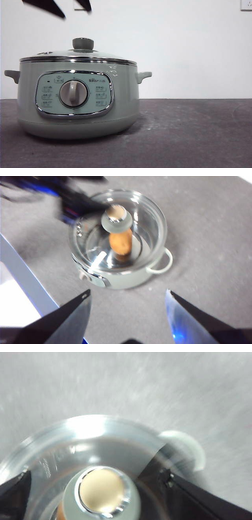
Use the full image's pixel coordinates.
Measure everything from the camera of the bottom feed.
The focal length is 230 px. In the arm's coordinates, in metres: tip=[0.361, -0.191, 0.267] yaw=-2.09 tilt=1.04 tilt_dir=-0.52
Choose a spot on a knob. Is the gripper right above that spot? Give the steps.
Knob: at (102, 493)
Going straight down, the gripper lands at: (95, 516)
Offset right in the image ≈ 0.007 m
Offset up in the image ≈ 0.016 m
Image right, in the arm's axes = (cos(yaw), sin(yaw)) = (cos(-2.09), sin(-2.09)) = (-0.496, -0.868)
Image up, in the arm's axes = (-sin(yaw), cos(yaw)) = (0.868, -0.496)
Move = offset right × image right + offset up × image up = 0.007 × (-0.496, -0.868) + 0.016 × (0.868, -0.496) = (0.010, -0.014) m
Goal = tip + move = (0.361, -0.191) + (0.010, -0.014) = (0.371, -0.205) m
Distance to move = √(0.010² + (-0.014)²) = 0.017 m
Lined up (within 0.02 m)? 0.017 < 0.02, so yes
